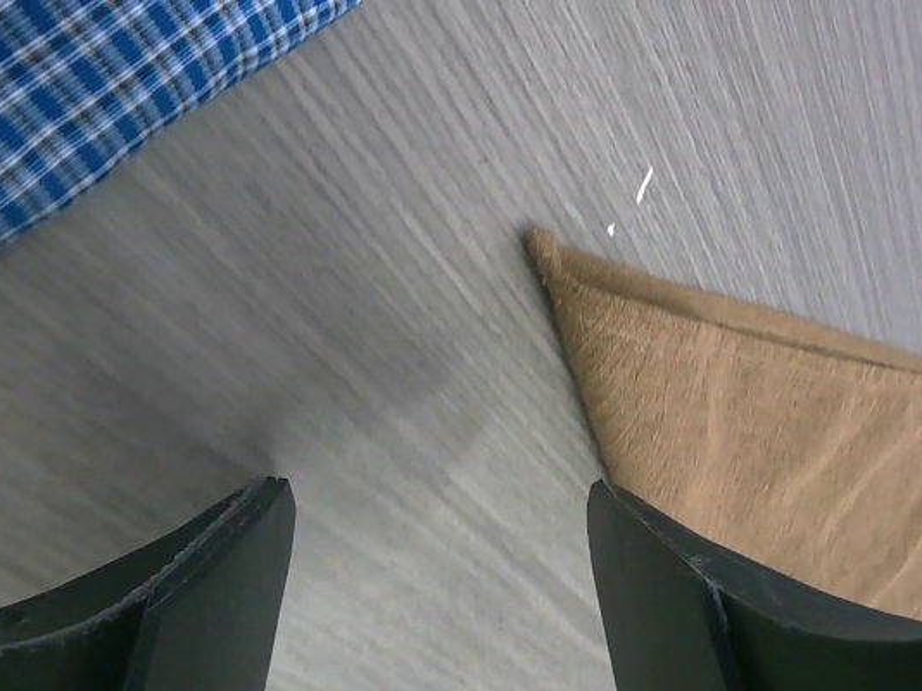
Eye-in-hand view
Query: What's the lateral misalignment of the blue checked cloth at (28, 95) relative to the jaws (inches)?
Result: left: 2.3in
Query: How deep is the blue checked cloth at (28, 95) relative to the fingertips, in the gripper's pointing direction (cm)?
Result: 1.5cm
